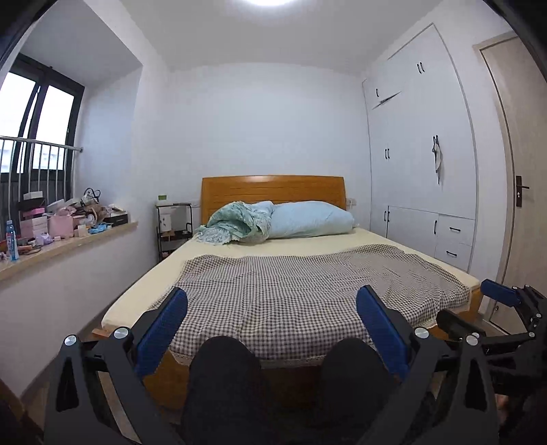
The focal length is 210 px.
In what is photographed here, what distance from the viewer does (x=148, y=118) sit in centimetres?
177.8

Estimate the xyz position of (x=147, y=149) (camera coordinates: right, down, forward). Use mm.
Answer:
(-1328, -868, 1871)

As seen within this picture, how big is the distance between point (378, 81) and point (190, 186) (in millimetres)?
2696

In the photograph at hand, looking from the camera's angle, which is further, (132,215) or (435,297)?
(132,215)

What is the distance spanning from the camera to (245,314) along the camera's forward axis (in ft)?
1.980

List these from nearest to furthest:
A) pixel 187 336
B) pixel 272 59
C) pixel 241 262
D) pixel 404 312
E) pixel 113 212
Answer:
pixel 187 336, pixel 404 312, pixel 241 262, pixel 113 212, pixel 272 59

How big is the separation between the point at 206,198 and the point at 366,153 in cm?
213.6

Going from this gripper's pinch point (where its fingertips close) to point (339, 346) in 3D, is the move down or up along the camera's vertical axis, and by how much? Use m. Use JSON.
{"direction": "down", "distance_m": 0.240}

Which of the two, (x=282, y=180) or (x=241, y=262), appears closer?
(x=241, y=262)

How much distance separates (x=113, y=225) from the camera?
1.376 meters

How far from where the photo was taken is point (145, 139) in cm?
179.6

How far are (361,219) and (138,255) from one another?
2.663 meters

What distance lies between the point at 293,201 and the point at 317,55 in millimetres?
2097

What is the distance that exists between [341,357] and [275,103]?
2677 mm

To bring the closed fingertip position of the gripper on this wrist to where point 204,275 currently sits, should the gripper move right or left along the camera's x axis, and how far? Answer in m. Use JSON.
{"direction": "left", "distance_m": 0.305}

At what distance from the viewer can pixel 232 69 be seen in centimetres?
216.9

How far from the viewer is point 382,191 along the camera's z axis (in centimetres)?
230.4

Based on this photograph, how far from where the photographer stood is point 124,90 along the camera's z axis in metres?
1.396

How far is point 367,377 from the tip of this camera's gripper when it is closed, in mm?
332

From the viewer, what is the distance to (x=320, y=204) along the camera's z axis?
2.011 meters

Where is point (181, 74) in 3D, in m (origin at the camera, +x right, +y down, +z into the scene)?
(-1.222, -2.121, 2.092)

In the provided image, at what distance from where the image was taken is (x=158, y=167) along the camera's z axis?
87.22 inches

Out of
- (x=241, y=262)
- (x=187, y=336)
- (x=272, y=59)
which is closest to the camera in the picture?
(x=187, y=336)

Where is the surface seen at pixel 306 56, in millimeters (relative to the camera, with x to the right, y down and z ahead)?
(486, -2354, 2115)

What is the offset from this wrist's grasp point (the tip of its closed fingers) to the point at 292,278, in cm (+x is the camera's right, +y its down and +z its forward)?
(9.8, 18.1, 80.3)

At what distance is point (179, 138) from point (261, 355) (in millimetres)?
2513
